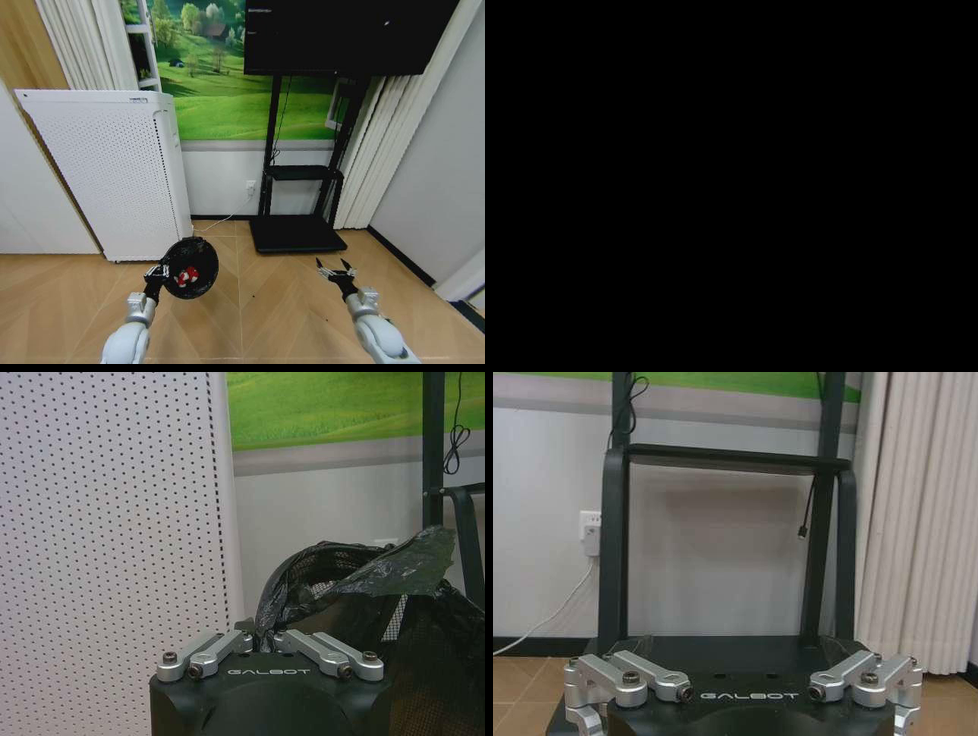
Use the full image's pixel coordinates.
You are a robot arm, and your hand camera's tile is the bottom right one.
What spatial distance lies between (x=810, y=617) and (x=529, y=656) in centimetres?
81.9

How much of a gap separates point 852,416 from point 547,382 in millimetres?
832

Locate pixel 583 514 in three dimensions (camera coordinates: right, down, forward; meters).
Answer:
(-0.422, -0.110, 0.969)

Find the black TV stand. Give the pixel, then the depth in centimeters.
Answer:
(724, 566), 105.9 centimeters

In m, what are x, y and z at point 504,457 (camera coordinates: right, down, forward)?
(-0.614, -0.255, 0.916)

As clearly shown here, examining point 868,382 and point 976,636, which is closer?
point 868,382

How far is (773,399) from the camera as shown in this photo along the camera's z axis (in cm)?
99.4

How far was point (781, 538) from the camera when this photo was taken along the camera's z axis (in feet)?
3.510

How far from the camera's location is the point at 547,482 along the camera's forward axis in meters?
0.943

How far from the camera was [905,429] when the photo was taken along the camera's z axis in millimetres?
918

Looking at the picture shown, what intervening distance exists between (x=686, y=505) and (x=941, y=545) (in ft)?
2.329

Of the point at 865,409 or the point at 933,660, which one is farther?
the point at 933,660

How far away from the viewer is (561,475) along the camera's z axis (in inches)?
37.21

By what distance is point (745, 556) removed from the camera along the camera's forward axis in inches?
41.84

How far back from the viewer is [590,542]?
95.7 centimetres

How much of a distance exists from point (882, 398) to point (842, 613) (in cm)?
54.7

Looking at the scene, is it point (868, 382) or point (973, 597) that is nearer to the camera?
point (868, 382)

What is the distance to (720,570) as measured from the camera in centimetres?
105.9
